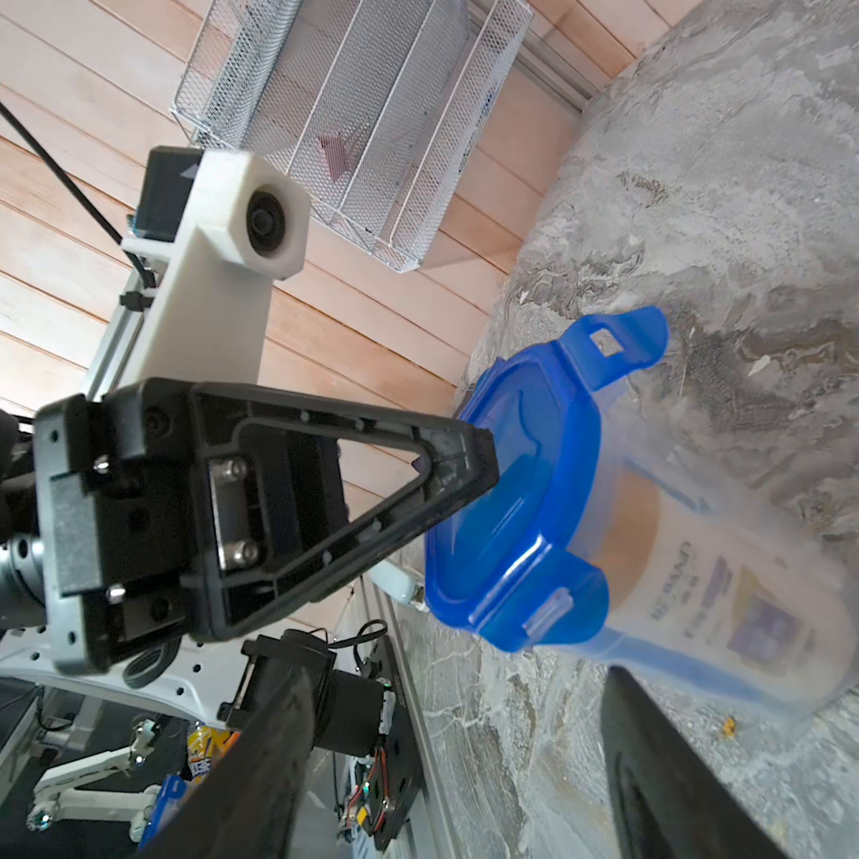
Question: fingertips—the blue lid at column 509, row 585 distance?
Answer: 3.0 centimeters

